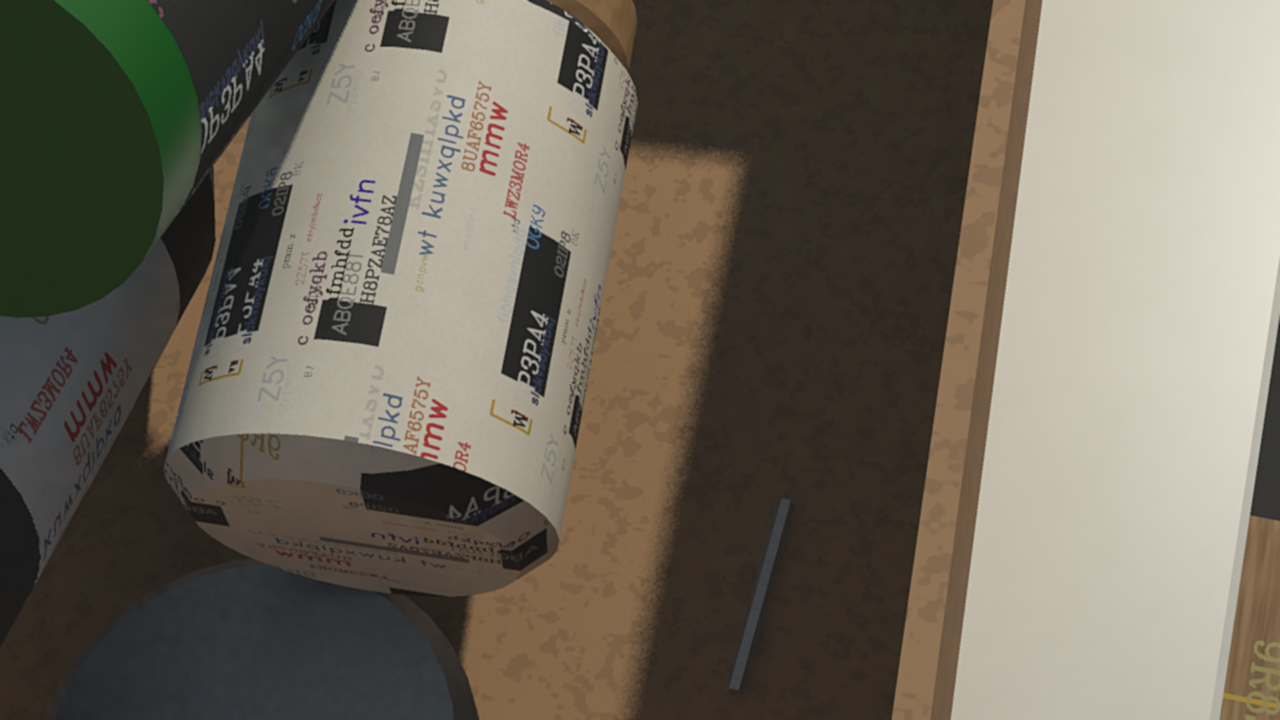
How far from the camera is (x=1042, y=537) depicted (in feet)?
1.69

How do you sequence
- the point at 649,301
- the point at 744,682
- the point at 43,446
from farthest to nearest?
1. the point at 649,301
2. the point at 744,682
3. the point at 43,446

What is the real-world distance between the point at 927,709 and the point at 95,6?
0.491 feet

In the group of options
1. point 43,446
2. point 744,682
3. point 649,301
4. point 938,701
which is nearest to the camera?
point 938,701

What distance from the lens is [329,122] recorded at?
0.44m

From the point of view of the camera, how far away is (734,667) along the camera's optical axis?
495 millimetres

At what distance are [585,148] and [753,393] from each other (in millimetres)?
99

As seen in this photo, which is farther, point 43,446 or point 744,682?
point 744,682

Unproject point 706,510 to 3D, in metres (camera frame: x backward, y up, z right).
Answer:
(-0.519, -0.032, 0.014)

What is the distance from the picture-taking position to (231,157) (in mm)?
580

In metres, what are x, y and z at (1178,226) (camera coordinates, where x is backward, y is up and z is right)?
(-0.554, 0.030, 0.121)

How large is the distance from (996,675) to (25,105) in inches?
9.44

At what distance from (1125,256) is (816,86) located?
8.4cm

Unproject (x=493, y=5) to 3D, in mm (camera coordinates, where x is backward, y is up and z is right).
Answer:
(-448, 65, -27)

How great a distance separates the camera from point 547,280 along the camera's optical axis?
44.0 cm

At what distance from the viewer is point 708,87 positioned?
0.58m

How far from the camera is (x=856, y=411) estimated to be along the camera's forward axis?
530 mm

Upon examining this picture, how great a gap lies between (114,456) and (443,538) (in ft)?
0.42

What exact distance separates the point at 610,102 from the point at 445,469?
0.09 meters

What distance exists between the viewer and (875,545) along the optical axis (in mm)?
512

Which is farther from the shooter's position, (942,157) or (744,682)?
(942,157)

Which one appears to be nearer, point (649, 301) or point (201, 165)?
point (201, 165)

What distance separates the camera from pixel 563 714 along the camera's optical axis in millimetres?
496
